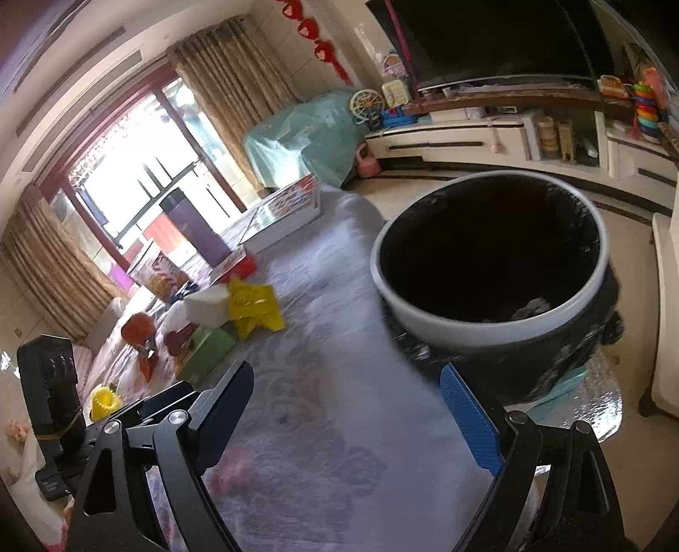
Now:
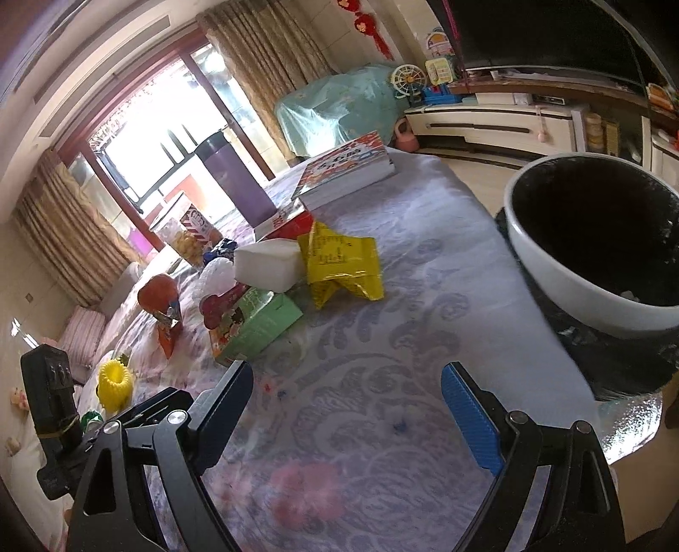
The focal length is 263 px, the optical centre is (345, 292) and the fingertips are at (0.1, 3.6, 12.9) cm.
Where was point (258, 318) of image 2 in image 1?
[202, 347]
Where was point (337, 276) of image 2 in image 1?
[249, 315]
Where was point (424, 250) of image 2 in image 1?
[316, 289]
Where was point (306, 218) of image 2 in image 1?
[247, 263]
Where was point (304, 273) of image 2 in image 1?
[230, 313]
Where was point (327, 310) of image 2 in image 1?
[250, 339]
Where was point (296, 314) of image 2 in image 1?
[231, 343]
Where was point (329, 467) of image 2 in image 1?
[242, 449]
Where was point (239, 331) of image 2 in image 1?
[190, 357]
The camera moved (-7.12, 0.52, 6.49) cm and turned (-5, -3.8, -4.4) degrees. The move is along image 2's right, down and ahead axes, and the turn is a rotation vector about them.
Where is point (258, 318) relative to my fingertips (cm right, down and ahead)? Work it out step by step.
Match in image 1: (202, 347)
Lens distortion: too large to triangulate
Estimated depth ≈ 20.0 cm
Right of the camera ≈ -6.9 cm
Down from the camera ≈ 2.0 cm
Offset = (right, down, depth) - fingertips = (-6.9, 2.0, 20.0) - (0.1, 3.6, 12.9) = (-7.0, -1.6, 7.1) cm
Between the fingers? no
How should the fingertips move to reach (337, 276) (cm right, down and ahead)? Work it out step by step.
Match in image 1: (249, 315)
Lens distortion: too large to triangulate
Estimated depth ≈ 17.7 cm
Right of the camera = (x - centre x) · depth / focal length = (337 - 345) · 17.7 / 263 = -0.5 cm
Down from the camera = (y - centre y) · depth / focal length = (276 - 292) · 17.7 / 263 = -1.1 cm
Offset = (right, down, depth) - fingertips = (-0.5, -1.1, 17.7) - (0.1, 3.6, 12.9) = (-0.6, -4.7, 4.8) cm
Between the fingers? no
